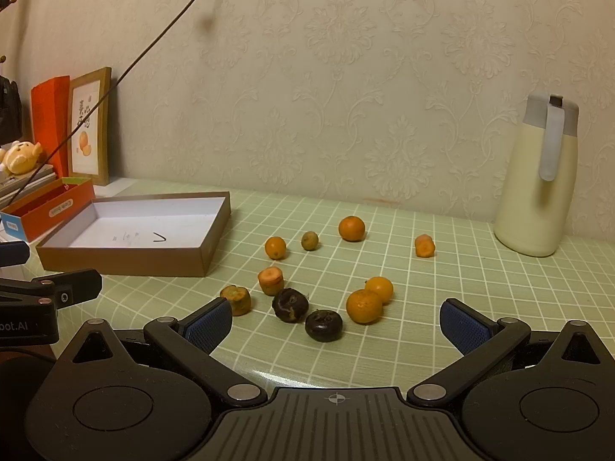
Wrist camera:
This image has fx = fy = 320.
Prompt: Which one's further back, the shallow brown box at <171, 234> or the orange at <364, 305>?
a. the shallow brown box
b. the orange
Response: a

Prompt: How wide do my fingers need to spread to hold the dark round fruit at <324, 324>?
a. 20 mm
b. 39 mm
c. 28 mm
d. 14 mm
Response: b

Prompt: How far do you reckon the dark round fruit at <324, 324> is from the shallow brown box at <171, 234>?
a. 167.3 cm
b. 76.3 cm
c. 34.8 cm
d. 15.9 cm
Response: c

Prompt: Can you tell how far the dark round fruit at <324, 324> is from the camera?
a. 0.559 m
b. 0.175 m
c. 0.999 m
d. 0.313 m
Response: d

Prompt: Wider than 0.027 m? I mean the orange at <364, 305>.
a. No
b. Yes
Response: b

